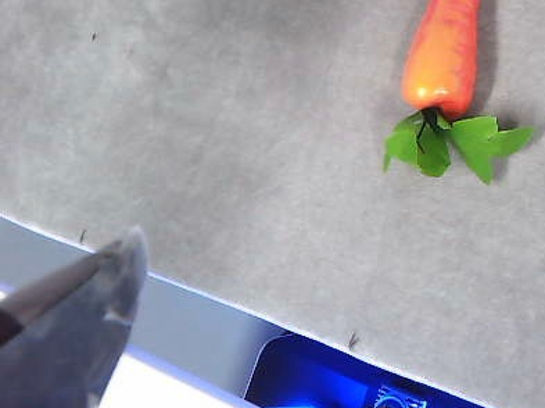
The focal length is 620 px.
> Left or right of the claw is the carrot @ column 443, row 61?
right
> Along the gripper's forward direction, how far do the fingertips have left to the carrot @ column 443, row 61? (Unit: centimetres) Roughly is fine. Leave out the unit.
22
